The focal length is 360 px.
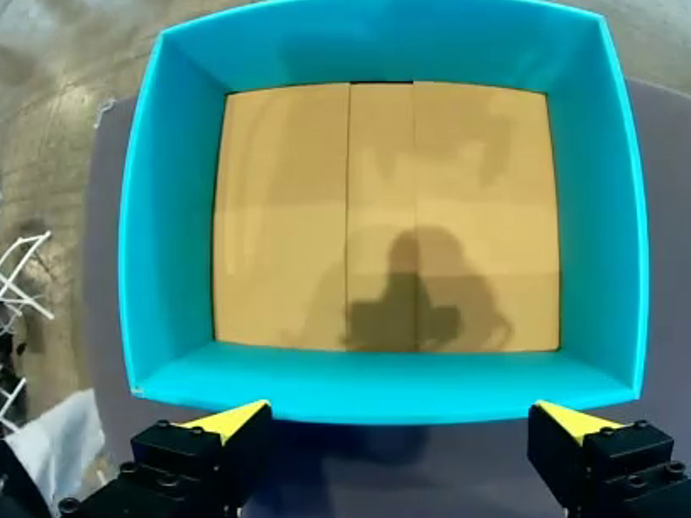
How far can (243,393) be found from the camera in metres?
0.231

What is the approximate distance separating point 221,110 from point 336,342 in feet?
0.920

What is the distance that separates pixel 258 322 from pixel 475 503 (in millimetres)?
312

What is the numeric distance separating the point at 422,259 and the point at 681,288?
0.326m

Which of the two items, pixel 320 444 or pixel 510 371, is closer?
pixel 510 371

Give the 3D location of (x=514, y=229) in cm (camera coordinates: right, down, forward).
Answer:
(16.1, -3.0, 31.8)

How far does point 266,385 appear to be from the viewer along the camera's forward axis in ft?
0.816

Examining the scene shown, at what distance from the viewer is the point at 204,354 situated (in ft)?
1.027

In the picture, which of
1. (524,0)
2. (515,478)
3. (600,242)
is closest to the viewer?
(524,0)

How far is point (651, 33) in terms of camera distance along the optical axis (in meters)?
0.940

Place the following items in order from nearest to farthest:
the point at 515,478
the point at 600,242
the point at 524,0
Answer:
the point at 524,0, the point at 600,242, the point at 515,478

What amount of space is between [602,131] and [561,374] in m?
0.197

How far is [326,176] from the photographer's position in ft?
1.141

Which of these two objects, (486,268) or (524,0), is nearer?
(524,0)

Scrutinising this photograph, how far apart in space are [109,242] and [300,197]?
274 mm

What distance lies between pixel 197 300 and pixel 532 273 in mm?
330

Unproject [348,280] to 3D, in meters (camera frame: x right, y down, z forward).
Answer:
(0.002, 0.020, 0.341)

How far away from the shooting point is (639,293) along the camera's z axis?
17.6cm

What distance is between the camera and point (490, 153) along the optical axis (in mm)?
324

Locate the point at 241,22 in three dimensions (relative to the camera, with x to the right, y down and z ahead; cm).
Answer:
(-9.4, -19.3, 24.1)

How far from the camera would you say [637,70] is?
3.130ft

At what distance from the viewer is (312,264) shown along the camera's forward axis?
1.138 ft

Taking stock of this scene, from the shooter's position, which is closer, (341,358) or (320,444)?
(341,358)
